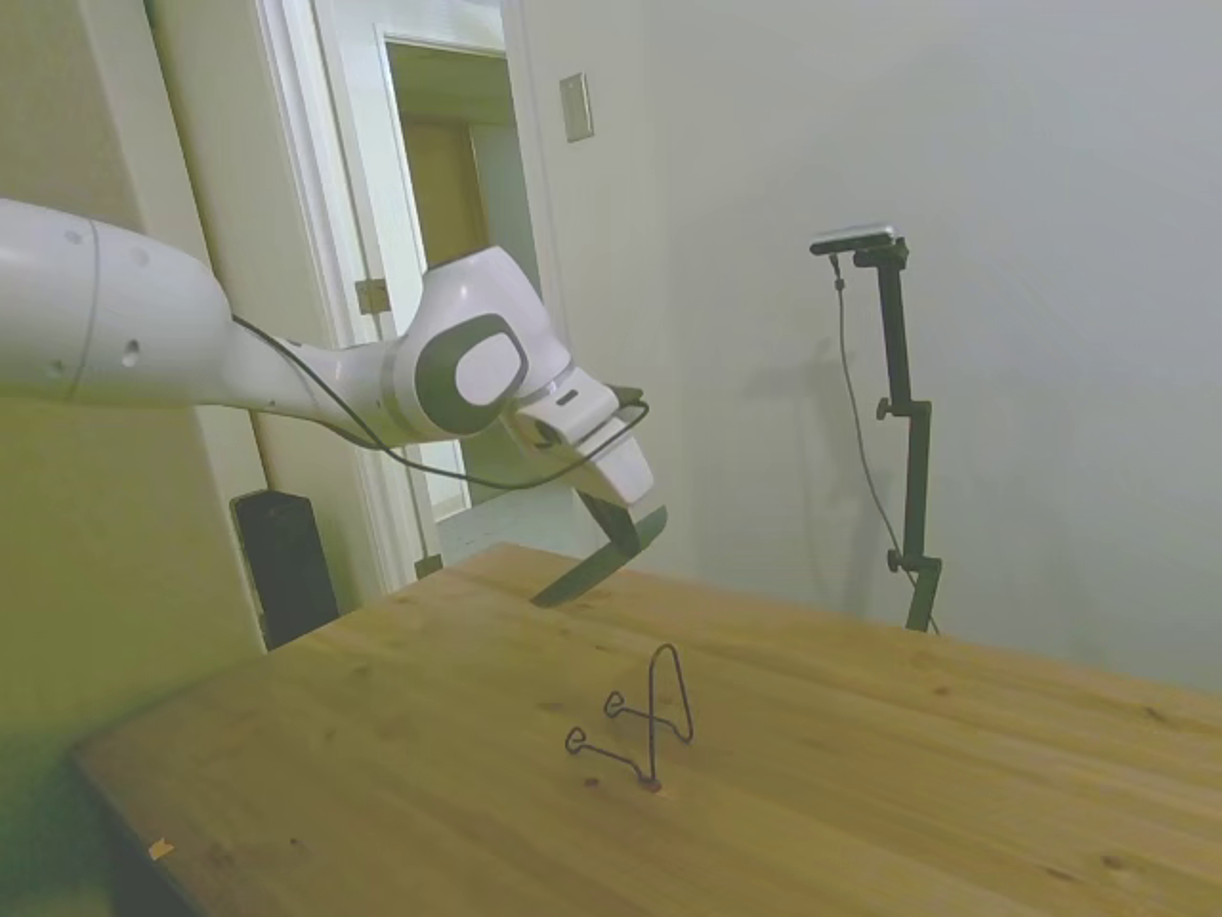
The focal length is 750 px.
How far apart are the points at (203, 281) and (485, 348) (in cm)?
20.5
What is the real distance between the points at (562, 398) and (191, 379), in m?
0.298
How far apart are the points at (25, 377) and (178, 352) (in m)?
0.074
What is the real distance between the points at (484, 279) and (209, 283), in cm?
21.8
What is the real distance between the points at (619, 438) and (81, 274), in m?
0.394
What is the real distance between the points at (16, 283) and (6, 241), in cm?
2.2
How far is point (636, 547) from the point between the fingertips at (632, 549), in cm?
1.0
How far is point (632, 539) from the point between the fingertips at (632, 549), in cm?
1.9
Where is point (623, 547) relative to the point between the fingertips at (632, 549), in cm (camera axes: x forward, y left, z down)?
-2.0, 1.0, -0.4
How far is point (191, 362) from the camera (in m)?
0.450
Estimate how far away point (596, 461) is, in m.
0.644
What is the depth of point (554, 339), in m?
0.679
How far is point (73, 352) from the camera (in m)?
0.405
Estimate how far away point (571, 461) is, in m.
0.711
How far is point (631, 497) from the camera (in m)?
0.661
